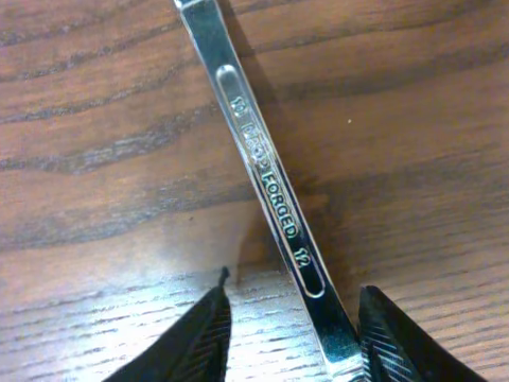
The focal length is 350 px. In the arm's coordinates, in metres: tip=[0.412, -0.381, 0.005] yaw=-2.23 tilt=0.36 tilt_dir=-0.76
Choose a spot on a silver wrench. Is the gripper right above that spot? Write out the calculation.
Silver wrench: at (336, 333)
Where the gripper would land: (290, 299)
Offset right in the image ≈ 0.013 m
Offset up in the image ≈ -0.009 m
Image right, in the arm's axes = (cos(yaw), sin(yaw)) = (cos(-2.23), sin(-2.23)) = (-0.612, -0.790)
Image up, in the arm's axes = (-sin(yaw), cos(yaw)) = (0.790, -0.612)
Move = offset right × image right + offset up × image up = 0.013 × (-0.612, -0.790) + (-0.009) × (0.790, -0.612) = (-0.015, -0.005) m
Target = tip + move = (0.412, -0.381) + (-0.015, -0.005) = (0.397, -0.386) m
Distance to move = √((-0.015)² + (-0.005)²) = 0.016 m
Lined up (within 0.02 m)? 0.016 < 0.02, so yes
